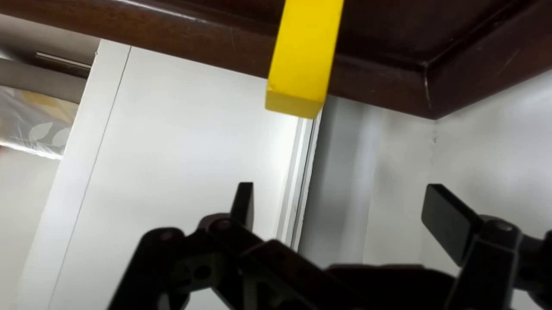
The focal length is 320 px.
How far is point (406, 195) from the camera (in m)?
0.36
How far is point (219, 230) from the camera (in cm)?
11.1
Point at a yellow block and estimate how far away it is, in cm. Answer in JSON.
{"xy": [311, 16], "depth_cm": 14.5}
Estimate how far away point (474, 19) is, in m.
0.18
